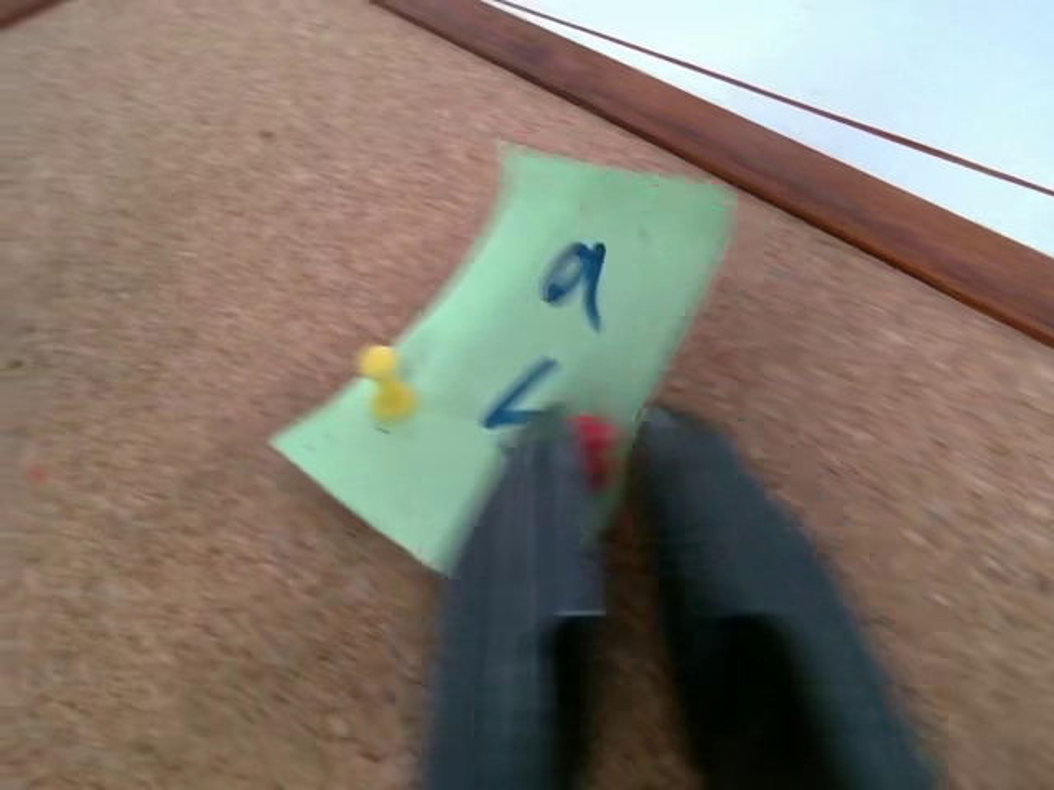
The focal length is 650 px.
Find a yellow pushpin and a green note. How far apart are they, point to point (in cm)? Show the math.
Yellow pushpin: pixel (379, 362), depth ~ 11.0 cm
Green note: pixel (568, 305), depth ~ 12.3 cm
Difference across the image ~ 3.5 cm
Depth difference = 12.3 - 11.0 = 1.3 cm
Straight-line distance = sqrt(difference across the image**2 + depth difference**2) = sqrt(3.5**2 + 1.3**2) = 3.7 cm
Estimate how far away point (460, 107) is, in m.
0.164
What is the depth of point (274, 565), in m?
0.103
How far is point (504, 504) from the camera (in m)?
0.077
